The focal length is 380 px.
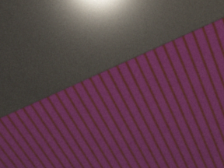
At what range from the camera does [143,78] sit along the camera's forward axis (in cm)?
133.6

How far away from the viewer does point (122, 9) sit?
0.449 m

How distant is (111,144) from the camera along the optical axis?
146.4 cm

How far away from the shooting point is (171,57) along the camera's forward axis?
4.291 feet
